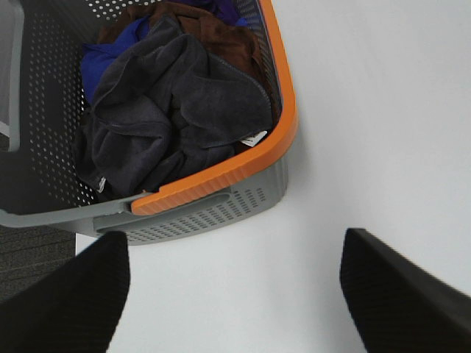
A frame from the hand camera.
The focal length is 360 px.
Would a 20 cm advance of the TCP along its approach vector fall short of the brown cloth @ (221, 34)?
Yes.
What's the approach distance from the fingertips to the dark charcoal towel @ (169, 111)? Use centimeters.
Roughly 33.2 cm.
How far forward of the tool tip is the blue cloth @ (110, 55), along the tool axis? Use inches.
Close to 15.8 in.
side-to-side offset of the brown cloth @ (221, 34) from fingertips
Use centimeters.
Close to 1.0 cm to the left.
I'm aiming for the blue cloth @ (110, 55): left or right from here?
Left, no doubt.
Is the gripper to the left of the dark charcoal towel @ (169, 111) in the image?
No.
